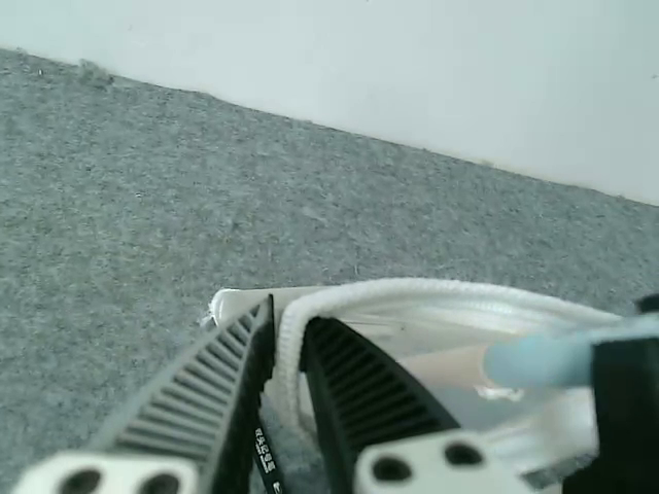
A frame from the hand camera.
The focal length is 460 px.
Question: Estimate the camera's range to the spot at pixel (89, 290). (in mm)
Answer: Somewhere near 353 millimetres.

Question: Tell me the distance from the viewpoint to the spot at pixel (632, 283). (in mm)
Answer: It's about 489 millimetres away.

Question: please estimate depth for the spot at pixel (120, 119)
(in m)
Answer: It's roughly 0.458 metres from the lens.

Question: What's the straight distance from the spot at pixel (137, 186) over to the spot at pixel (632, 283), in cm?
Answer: About 50.3 centimetres, straight-line.

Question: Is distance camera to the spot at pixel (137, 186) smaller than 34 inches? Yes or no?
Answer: Yes.

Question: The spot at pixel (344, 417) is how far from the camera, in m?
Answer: Estimated at 0.090 metres.

